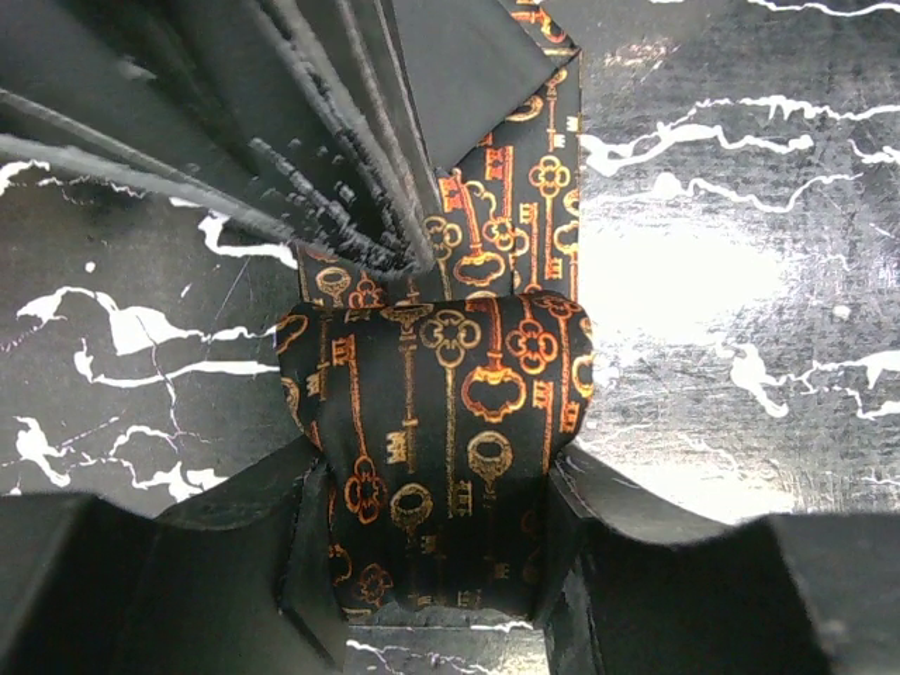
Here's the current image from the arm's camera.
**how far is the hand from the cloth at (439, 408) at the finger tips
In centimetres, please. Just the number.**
5.1

